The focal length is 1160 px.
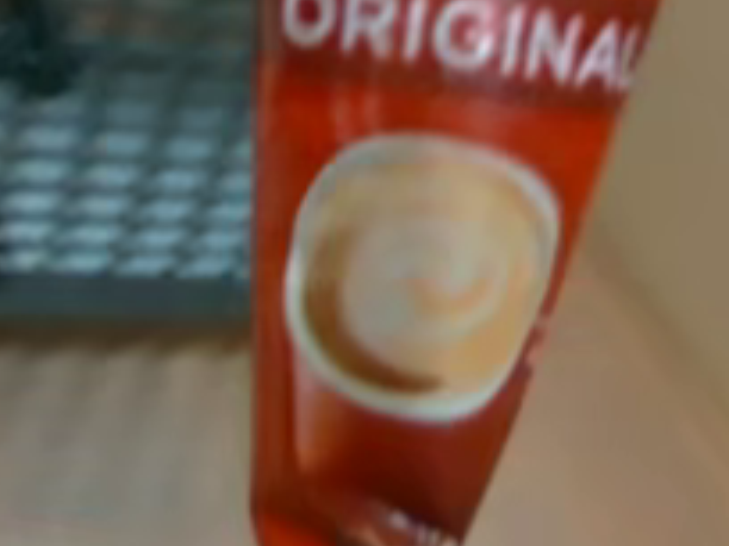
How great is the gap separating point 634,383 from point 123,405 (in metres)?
0.34

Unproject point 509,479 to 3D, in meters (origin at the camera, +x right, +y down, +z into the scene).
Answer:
(0.083, 0.119, 0.678)

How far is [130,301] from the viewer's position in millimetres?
671

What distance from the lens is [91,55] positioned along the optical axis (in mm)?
531

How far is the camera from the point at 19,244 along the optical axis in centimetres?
60.9

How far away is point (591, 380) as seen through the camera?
30.28 inches

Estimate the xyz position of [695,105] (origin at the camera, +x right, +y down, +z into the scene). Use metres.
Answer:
(0.239, -0.122, 0.843)

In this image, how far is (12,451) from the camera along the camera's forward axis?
586 mm

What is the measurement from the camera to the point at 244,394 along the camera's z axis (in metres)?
0.67

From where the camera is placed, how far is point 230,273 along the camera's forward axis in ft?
2.22

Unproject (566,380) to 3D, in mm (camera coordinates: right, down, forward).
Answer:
(130, 69, 761)

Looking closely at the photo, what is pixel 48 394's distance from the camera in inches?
24.37

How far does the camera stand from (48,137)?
559 mm
